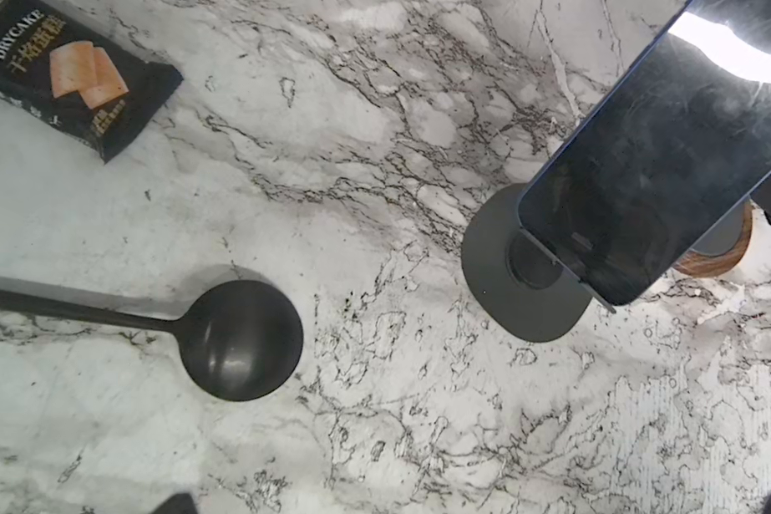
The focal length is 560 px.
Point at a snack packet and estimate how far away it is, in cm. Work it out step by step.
Position in the image: (31, 58)
Edges: (34, 116), (84, 26)
Span in the image = sqrt((84 - 34)**2 + (116 - 26)**2) = 103 px
True span ~ 4.2 cm
Distance = focal length * true span / span in the image = 560 * 4.2 / 103 = 22.8 cm
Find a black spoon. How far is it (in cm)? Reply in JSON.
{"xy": [237, 333], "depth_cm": 23.8}
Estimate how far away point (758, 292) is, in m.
0.368
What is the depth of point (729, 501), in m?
0.321
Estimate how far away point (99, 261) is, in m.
0.242
